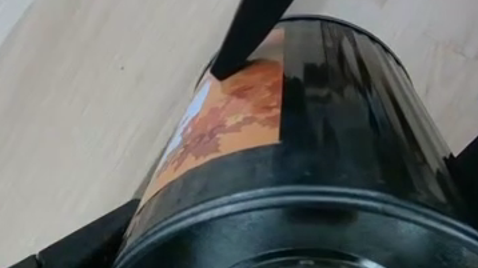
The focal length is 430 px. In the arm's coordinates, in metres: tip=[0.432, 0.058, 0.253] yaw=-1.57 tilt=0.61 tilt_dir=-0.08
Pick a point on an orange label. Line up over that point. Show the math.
Orange label: at (224, 120)
Where the gripper would land: (295, 212)
Offset right in the picture ≈ -0.017 m
Offset up in the picture ≈ 0.016 m
Picture right, in the arm's axes = (cos(yaw), sin(yaw)) = (cos(-1.57), sin(-1.57)) = (0.001, -1.000)
Picture up, in the arm's axes = (-sin(yaw), cos(yaw)) = (1.000, 0.001)
Move = offset right · picture right + offset up · picture up = -0.017 · (0.001, -1.000) + 0.016 · (1.000, 0.001) = (0.016, 0.017) m
Target = tip + move = (0.432, 0.058) + (0.016, 0.017) = (0.448, 0.075) m
Length of the move = √(0.016² + 0.017²) = 0.023 m
Already lined up (within 0.02 m)? 0.023 ≥ 0.02, so no
